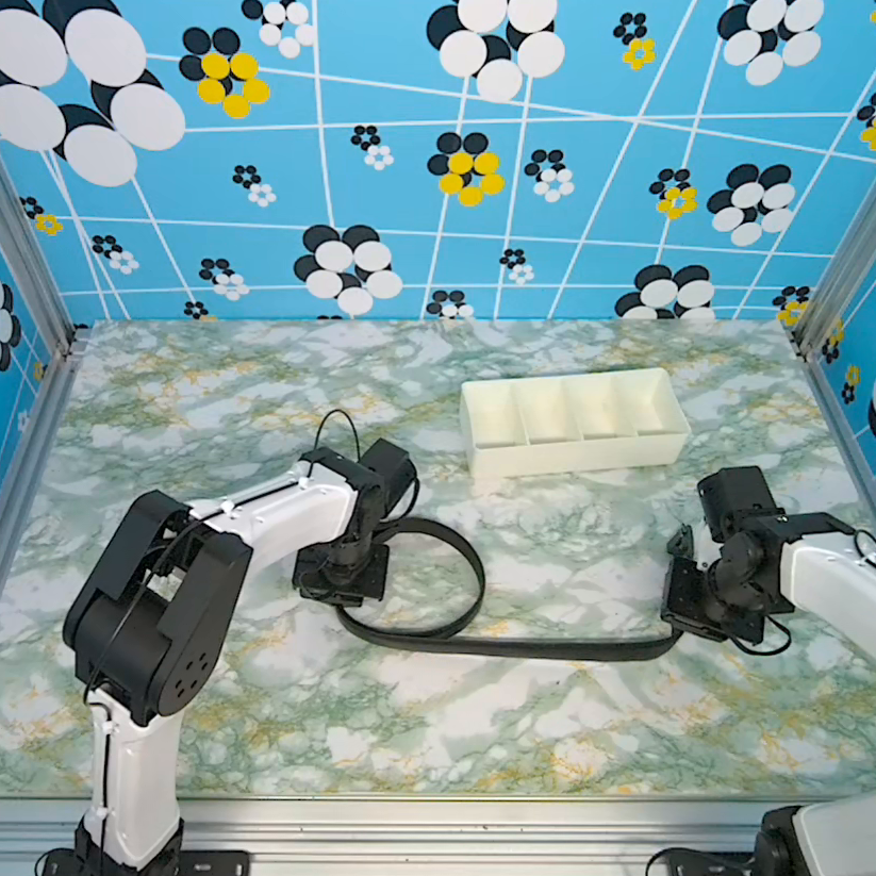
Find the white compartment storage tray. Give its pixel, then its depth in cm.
(587, 420), 111.9 cm
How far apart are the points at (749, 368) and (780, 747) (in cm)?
56.2
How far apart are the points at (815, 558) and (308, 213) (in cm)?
77.7
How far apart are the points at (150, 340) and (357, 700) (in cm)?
65.4
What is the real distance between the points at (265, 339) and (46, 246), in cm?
34.3
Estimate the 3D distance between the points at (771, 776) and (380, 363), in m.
0.72
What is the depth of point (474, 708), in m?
0.87
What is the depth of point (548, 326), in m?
1.26
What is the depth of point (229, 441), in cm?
110.2
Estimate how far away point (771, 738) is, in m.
0.85
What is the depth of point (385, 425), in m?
1.12
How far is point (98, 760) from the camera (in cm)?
58.9
